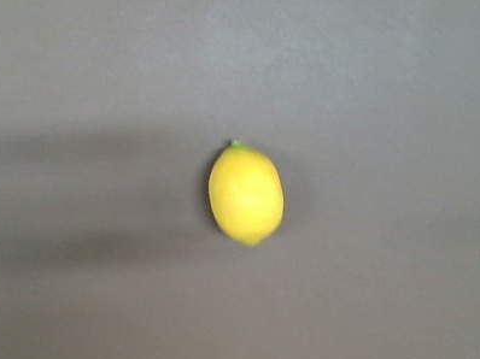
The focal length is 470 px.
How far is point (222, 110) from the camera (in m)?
0.428
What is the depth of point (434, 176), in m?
0.444
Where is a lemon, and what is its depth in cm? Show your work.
Location: (244, 183)
Edges: (225, 233), (266, 157)
Size in pixels = √((266 − 225)² + (233 − 157)²) = 86 px
True size ≈ 7.5 cm
Distance = focal length × true size / size in pixels = 470 × 7.5 / 86 = 41.0 cm
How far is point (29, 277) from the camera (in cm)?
46.7
